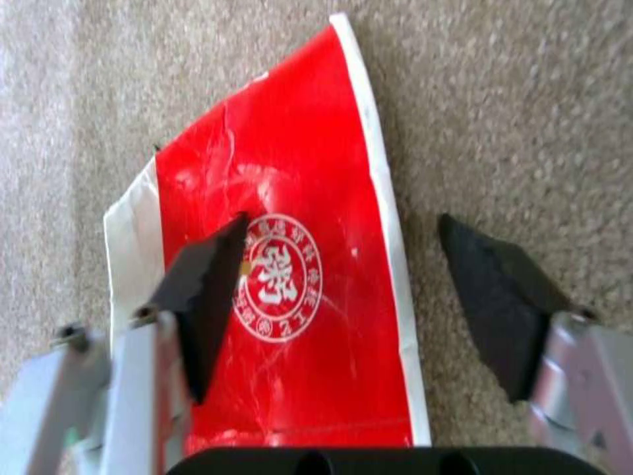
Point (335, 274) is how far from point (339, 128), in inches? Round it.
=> 2in.
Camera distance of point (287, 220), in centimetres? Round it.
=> 14cm.
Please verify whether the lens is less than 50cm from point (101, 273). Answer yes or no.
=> Yes.
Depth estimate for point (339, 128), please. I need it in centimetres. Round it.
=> 13cm.
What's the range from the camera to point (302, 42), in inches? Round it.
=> 6in.
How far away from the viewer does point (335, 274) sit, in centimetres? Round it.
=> 13cm.
